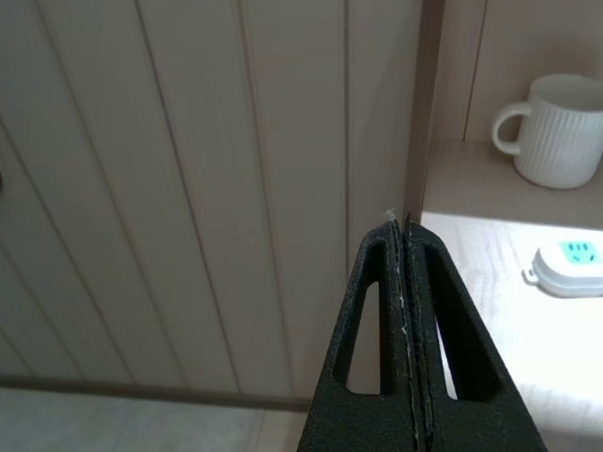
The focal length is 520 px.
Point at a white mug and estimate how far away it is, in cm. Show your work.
Position in the image: (571, 124)
Opposite edges: (530, 181), (573, 75)
Size in the image = √((573 − 530)² + (181 − 75)²) = 114 px
Actual size ≈ 11.8 cm
Depth = focal length × actual size / size in the image = 520 × 11.8 / 114 = 53.8 cm
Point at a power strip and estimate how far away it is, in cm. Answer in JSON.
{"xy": [595, 265], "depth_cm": 42.1}
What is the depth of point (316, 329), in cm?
94.3
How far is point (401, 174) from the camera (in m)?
0.693
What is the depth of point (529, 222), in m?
0.506
